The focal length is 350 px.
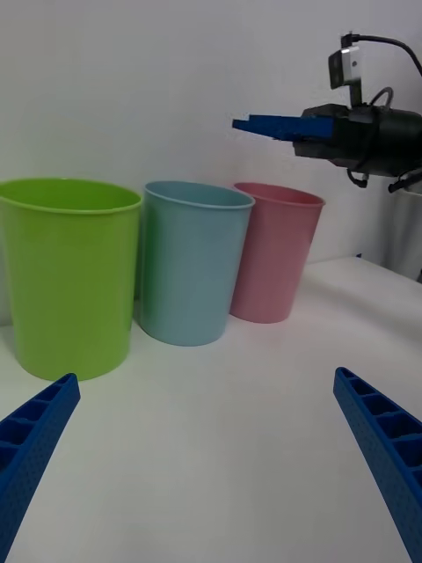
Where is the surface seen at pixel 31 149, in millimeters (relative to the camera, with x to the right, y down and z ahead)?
(-234, -176, 449)

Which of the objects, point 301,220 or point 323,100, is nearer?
point 301,220

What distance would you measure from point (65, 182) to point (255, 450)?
0.402m

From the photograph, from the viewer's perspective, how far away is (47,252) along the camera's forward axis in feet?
1.127

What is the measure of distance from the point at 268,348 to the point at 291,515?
256 millimetres

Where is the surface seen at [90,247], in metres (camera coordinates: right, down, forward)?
(-0.121, -0.036, 0.352)

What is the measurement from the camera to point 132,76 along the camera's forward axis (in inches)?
19.02

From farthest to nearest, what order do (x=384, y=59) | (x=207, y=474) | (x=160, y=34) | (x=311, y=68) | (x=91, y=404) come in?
(x=384, y=59) → (x=311, y=68) → (x=160, y=34) → (x=91, y=404) → (x=207, y=474)

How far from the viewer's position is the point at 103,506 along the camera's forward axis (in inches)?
11.30

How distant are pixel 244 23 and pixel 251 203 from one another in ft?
1.046

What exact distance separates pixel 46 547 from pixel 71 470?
0.205 feet

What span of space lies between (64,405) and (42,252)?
25.2 centimetres

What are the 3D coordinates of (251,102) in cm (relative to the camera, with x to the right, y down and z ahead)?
(7.5, -32.2, 61.2)

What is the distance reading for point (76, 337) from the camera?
390 millimetres

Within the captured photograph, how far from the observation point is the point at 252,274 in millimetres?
570

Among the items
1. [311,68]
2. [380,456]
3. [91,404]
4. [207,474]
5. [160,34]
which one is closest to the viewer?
[380,456]

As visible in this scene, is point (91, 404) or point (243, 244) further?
point (243, 244)

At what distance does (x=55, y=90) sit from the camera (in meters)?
0.438

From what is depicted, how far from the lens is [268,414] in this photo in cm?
40.8

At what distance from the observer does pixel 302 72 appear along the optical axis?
65.6 cm

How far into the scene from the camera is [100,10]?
433 mm

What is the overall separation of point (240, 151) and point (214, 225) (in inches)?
10.82

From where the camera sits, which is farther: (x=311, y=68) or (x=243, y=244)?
(x=311, y=68)
